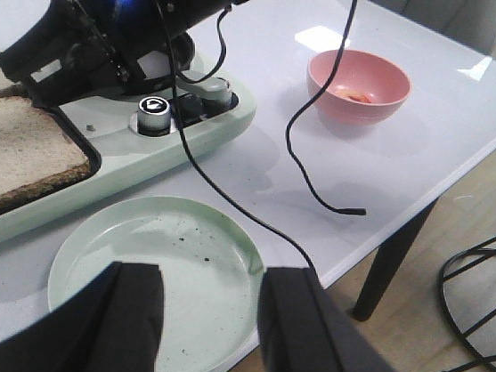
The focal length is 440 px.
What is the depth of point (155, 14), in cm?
33.7
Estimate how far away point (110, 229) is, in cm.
42.5
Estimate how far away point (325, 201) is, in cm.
49.0
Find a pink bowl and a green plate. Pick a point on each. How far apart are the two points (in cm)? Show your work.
Pink bowl: at (369, 88), depth ≈ 61.1 cm
Green plate: at (209, 262), depth ≈ 41.4 cm
Difference in the image plane ≈ 30.4 cm
Depth difference = 61.1 − 41.4 = 19.7 cm
Distance = √(difference in the image plane² + depth difference²) = √(30.4² + 19.7²) = 36.2 cm
